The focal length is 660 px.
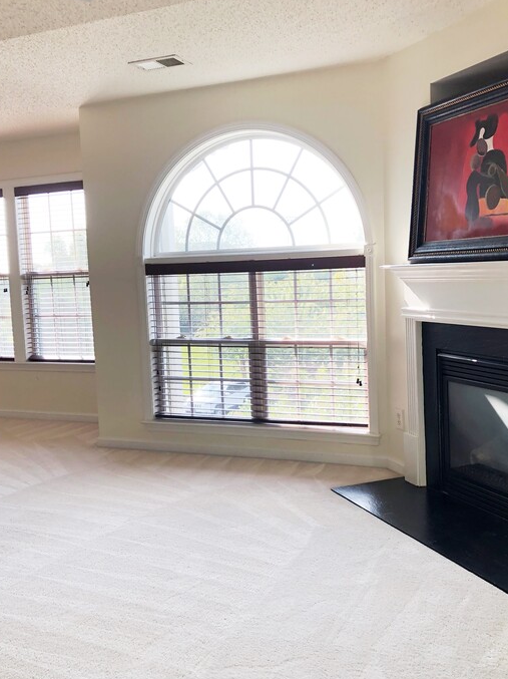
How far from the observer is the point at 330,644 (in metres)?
2.50

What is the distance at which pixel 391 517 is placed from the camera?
3.67 metres

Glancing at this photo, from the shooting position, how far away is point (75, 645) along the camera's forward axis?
8.39ft

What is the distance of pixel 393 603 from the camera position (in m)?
2.77

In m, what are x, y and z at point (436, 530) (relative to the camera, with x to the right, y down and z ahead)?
(0.95, 0.99, 3.48)

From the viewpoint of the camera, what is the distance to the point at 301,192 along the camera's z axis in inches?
183

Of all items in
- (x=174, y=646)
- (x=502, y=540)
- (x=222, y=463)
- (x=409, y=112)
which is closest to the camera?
(x=174, y=646)

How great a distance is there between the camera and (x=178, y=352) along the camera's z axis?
5.14 metres

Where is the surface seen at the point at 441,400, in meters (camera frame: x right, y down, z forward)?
(1.13, 0.37, 4.03)

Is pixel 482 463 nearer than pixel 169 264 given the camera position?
Yes

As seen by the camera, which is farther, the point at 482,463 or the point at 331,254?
the point at 331,254

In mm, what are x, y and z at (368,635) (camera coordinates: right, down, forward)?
(436, 1129, 2546)

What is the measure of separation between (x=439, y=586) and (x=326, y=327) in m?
2.12

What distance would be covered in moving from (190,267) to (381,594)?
9.40 feet

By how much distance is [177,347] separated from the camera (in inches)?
203

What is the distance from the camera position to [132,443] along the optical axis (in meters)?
5.30

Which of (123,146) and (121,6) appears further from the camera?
(123,146)

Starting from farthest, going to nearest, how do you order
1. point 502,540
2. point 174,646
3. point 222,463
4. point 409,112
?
point 222,463, point 409,112, point 502,540, point 174,646

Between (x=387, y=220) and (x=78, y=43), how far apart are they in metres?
2.14

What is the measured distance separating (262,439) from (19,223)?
3.32 meters

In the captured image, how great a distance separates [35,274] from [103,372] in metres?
1.58

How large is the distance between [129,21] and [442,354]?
2520mm

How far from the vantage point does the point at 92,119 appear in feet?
16.7
